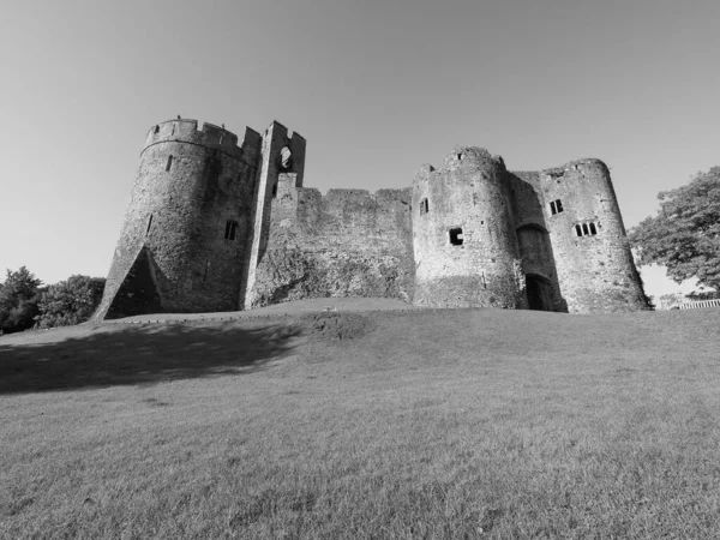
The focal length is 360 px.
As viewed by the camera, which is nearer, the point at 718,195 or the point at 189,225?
the point at 718,195

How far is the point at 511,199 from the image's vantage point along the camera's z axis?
30.1m

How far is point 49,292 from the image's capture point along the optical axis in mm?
35188

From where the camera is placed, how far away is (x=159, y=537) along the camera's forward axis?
3186mm

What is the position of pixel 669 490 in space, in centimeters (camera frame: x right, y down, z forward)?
(320, 228, 369)

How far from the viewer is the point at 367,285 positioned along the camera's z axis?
2931 cm

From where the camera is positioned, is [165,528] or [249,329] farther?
[249,329]

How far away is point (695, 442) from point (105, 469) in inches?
315

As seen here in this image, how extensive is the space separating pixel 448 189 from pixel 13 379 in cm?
2680

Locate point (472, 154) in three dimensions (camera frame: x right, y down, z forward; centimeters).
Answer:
(897, -926, 2847)

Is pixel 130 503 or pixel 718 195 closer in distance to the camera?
pixel 130 503

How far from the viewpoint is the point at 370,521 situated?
339cm

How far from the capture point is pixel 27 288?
38.1 meters

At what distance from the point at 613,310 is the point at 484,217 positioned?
11.0m

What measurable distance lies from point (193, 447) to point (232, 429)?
0.94 meters

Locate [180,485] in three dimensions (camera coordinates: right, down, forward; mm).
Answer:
(-2108, 2531, 4184)

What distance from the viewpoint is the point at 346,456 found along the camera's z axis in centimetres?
493

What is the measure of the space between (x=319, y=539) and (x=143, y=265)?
2696 centimetres

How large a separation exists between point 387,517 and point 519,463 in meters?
2.04

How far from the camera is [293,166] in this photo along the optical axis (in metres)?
35.3

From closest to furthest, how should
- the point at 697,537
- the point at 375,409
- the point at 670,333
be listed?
the point at 697,537, the point at 375,409, the point at 670,333

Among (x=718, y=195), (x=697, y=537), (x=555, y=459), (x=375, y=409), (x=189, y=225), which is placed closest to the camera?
(x=697, y=537)

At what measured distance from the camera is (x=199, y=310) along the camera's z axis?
87.2 feet
